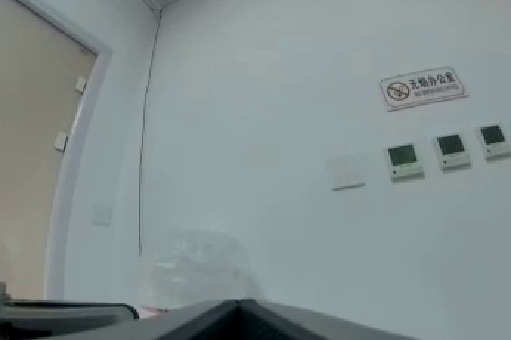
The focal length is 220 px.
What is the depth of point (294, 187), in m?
0.62
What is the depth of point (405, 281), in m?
0.42
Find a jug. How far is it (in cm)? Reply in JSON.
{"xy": [191, 263], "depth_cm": 42.3}
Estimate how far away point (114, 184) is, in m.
1.00
